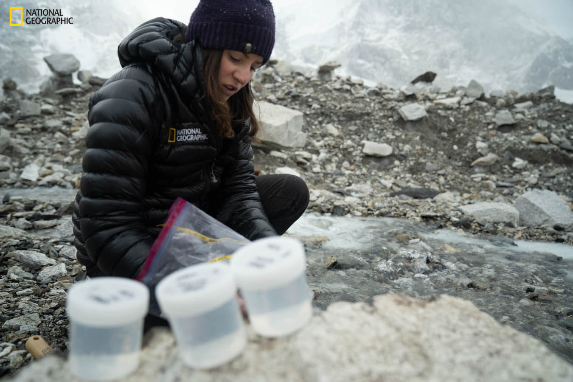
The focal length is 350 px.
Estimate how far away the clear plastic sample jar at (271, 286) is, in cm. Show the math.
Opposite edges: (260, 239), (292, 332)
Real size ≈ 23.9 cm
Size in pixels = √((292 - 260)² + (332 - 239)²) = 98 px
Distance from the camera = focal length × real size / size in pixels = 350 × 23.9 / 98 = 85.4 cm
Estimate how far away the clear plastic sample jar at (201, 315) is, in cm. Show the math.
Opposite edges: (189, 266), (217, 366)
Real size ≈ 23.2 cm
Size in pixels = √((217 - 189)² + (366 - 266)²) = 104 px
Distance from the camera = focal length × real size / size in pixels = 350 × 23.2 / 104 = 78.1 cm
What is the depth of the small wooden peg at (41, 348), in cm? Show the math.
Opposite edges: (30, 337), (46, 356)
Real size ≈ 10.0 cm
Size in pixels = √((46 - 30)² + (356 - 337)²) = 25 px
Distance from the camera = focal length × real size / size in pixels = 350 × 10.0 / 25 = 140.0 cm
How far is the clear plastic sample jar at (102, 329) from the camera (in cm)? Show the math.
Opposite edges: (107, 277), (107, 381)
Real size ≈ 23.4 cm
Size in pixels = 381 - 277 = 104 px
Distance from the camera = focal length × real size / size in pixels = 350 × 23.4 / 104 = 78.7 cm
